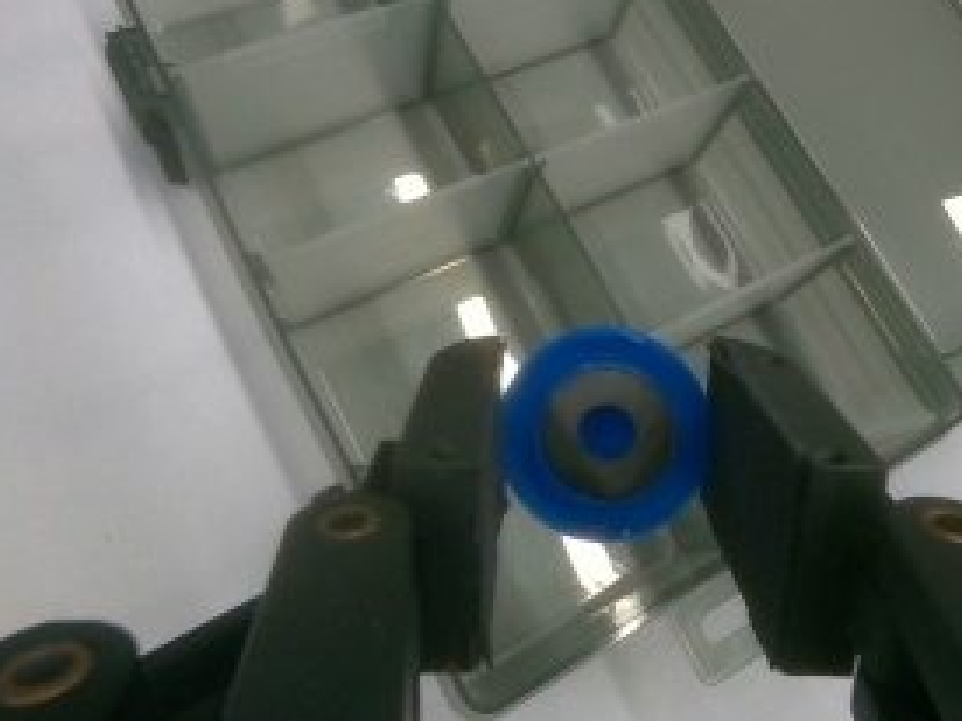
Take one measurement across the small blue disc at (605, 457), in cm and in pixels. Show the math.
Real size ≈ 2.5 cm
Endpoints: (605, 327), (605, 537)
Apparent size = 537 - 327 = 210 px
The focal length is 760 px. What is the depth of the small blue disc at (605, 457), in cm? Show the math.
Distance from the camera = focal length * real size / apparent size = 760 * 2.5 / 210 = 9.0 cm
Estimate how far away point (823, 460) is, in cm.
7.0
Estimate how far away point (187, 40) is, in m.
0.21
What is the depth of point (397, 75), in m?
0.20
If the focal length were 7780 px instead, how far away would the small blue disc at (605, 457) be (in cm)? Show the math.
Distance from the camera = focal length * real size / apparent size = 7780 * 2.5 / 210 = 92.6 cm
